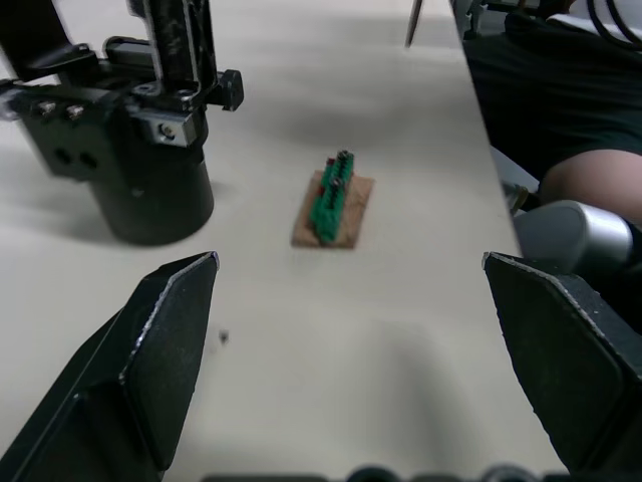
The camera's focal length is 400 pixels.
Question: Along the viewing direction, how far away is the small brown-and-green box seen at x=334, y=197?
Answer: Approx. 168 mm

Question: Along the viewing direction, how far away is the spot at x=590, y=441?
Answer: Approx. 63 mm

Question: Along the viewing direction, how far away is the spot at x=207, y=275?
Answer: Approx. 96 mm

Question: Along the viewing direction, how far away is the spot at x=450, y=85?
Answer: Approx. 264 mm

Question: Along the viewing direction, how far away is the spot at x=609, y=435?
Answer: Approx. 60 mm

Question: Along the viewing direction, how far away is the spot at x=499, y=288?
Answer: Approx. 95 mm

